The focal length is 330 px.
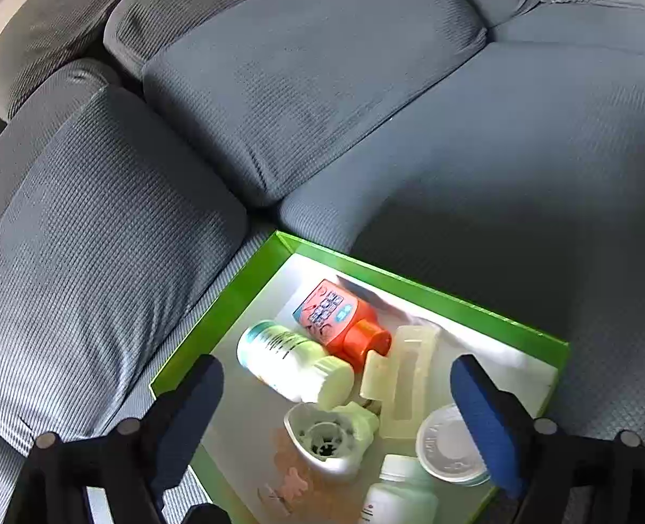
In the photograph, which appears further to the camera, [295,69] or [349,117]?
[349,117]

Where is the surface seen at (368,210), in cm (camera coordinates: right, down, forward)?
(5.6, -6.4, 39.7)

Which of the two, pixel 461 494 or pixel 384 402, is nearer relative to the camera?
pixel 461 494

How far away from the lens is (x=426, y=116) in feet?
1.559

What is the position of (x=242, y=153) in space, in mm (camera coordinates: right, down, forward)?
(-122, -164, 469)

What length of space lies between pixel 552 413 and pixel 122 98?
60.9 cm

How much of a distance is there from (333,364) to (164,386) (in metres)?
0.172

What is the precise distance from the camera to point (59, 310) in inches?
13.90

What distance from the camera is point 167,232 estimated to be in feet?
1.341

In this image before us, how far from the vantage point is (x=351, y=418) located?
0.198 m

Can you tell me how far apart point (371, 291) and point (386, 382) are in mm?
77

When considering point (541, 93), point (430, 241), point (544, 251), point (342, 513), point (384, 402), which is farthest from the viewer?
point (541, 93)

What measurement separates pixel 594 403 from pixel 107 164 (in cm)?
56.0

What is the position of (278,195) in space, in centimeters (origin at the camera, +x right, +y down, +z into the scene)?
(-7.2, -10.7, 51.6)

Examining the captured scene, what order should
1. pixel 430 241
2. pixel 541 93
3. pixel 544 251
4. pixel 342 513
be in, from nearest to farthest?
pixel 342 513, pixel 544 251, pixel 430 241, pixel 541 93

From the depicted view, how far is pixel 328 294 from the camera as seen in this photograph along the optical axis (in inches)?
10.92

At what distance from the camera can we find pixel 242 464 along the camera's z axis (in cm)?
23.3

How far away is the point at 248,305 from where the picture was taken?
319 mm

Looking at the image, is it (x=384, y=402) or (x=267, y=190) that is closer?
(x=384, y=402)

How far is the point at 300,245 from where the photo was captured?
0.296 m

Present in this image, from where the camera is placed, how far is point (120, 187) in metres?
0.368

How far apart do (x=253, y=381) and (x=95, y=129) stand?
15.29 inches

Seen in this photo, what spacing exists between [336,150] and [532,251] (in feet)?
1.167
